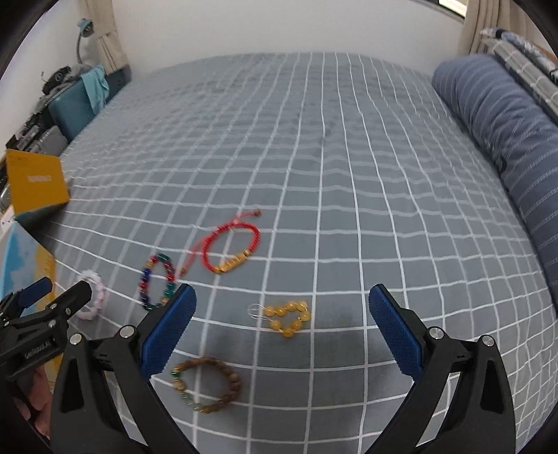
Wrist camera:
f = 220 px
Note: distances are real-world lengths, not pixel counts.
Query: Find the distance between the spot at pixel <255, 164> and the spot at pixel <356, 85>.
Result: 19.5 inches
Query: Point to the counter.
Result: no counter in this image
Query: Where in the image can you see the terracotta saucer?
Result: no terracotta saucer visible
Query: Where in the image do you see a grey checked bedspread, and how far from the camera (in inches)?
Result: <331, 157>, 13.2 inches
